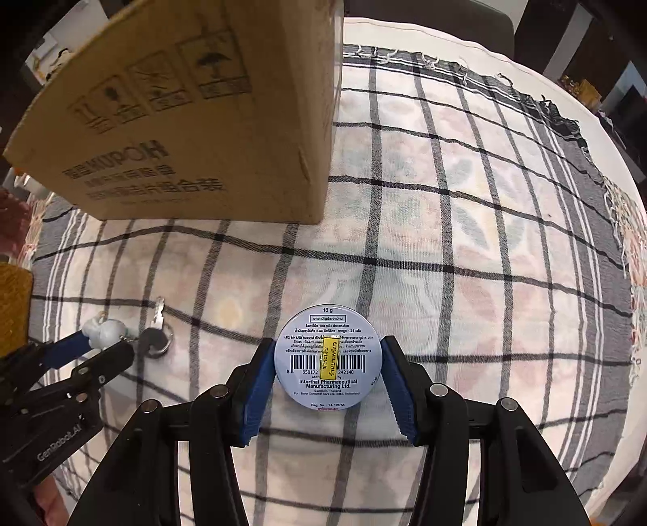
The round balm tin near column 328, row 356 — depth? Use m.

0.105

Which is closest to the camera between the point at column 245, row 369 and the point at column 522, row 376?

point at column 245, row 369

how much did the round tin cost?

Can't tell, the photo doesn't show what was paid for the tin.

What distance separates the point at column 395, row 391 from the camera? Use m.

0.087

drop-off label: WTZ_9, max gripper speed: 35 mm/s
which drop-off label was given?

WTZ_9

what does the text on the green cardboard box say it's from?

The cardboard box is brown, not green, and its text includes "KRUPOVO".

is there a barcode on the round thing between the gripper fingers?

Yes, its label has a barcode printed across it.

